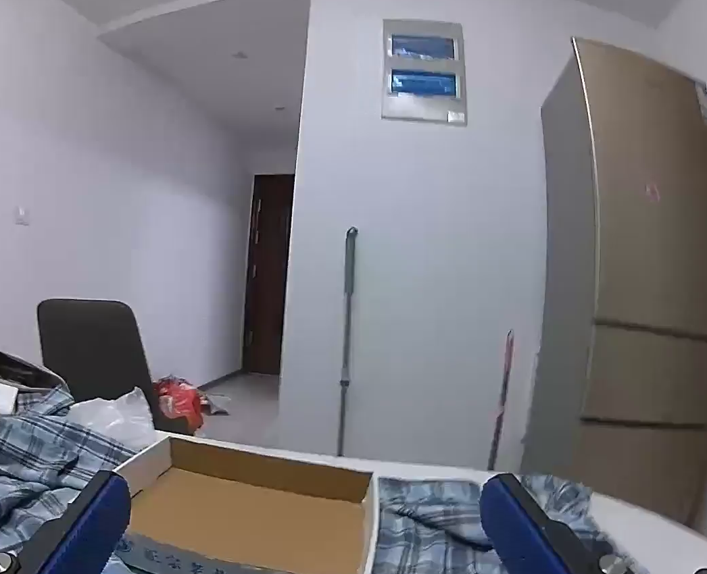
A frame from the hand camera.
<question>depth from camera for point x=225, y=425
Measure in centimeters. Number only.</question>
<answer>272.6</answer>
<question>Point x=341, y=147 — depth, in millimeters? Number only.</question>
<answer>1555</answer>
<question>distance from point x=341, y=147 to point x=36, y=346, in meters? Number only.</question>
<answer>1.723</answer>
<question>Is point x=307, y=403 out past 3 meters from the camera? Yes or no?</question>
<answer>No.</answer>
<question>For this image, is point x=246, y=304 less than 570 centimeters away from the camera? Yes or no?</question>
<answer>Yes.</answer>
